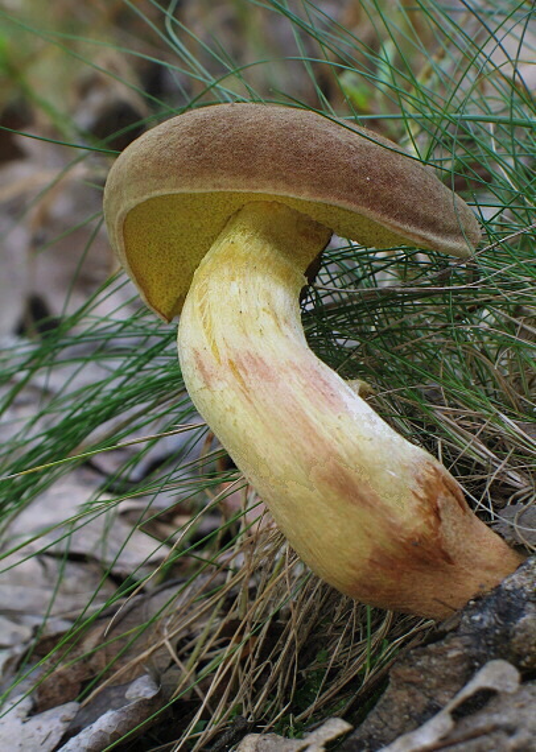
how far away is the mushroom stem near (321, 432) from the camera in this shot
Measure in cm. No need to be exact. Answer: 19 cm
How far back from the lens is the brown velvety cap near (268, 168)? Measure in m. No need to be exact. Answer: 0.19 m
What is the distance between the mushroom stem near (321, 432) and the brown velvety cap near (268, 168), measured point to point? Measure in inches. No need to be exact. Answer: 2 in
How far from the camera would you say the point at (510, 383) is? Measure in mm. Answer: 227 mm
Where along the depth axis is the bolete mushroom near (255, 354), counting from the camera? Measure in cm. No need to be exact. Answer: 19 cm
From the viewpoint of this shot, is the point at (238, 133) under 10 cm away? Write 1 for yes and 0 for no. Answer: 0
